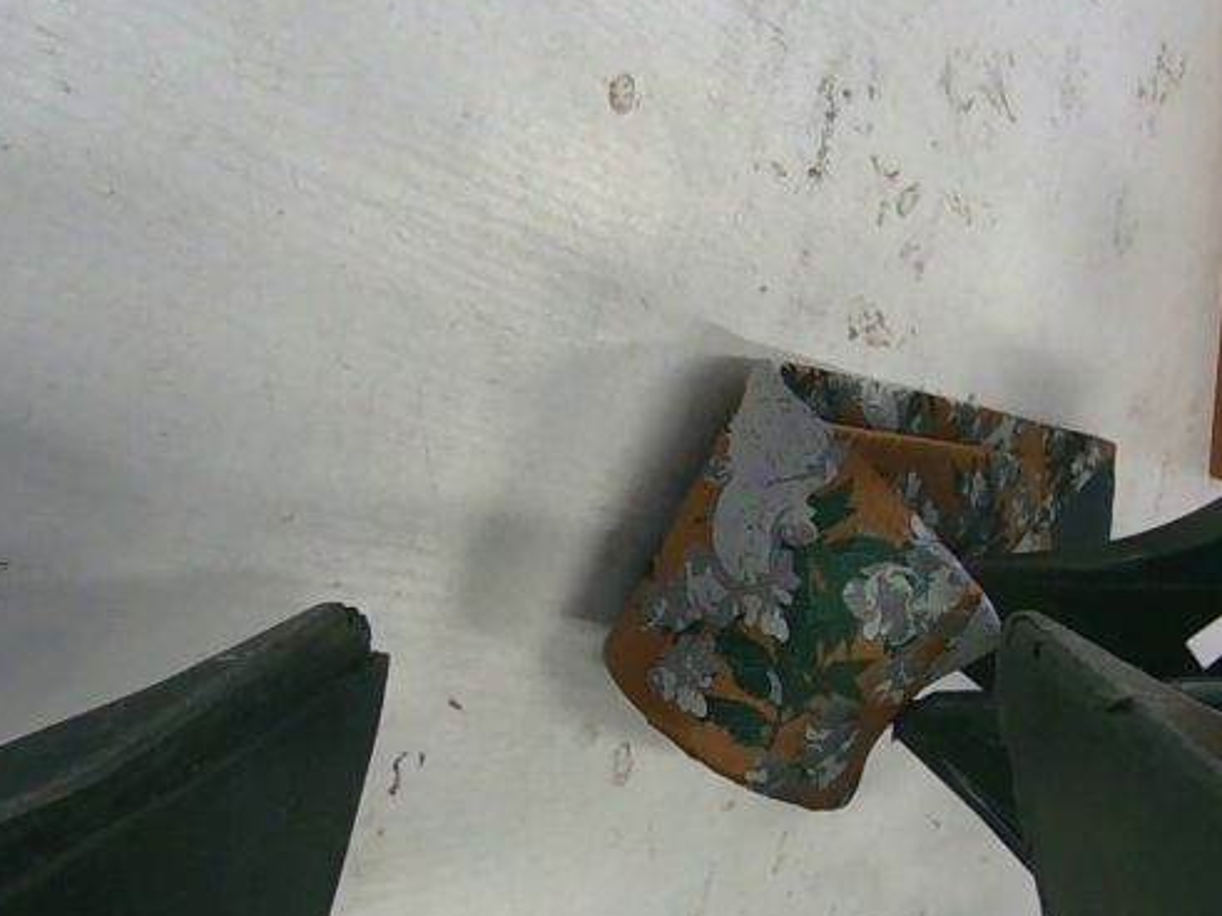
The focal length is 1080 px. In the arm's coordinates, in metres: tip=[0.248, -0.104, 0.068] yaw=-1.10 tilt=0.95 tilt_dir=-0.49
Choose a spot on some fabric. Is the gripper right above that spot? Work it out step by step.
Fabric: at (807, 611)
Where the gripper would land: (422, 510)
Offset right in the picture ≈ 0.050 m
Offset up in the picture ≈ -0.023 m
Picture right, in the arm's axes = (cos(yaw), sin(yaw)) = (cos(-1.10), sin(-1.10)) = (0.454, -0.891)
Picture up, in the arm's axes = (-sin(yaw), cos(yaw)) = (0.891, 0.454)
Move = offset right × picture right + offset up × picture up = 0.050 × (0.454, -0.891) + (-0.023) × (0.891, 0.454) = (0.002, -0.055) m
New position = tip + move = (0.248, -0.104) + (0.002, -0.055) = (0.250, -0.159) m
Length of the move = √(0.002² + (-0.055)²) = 0.055 m
Lined up (within 0.02 m)? 0.055 ≥ 0.02, so no
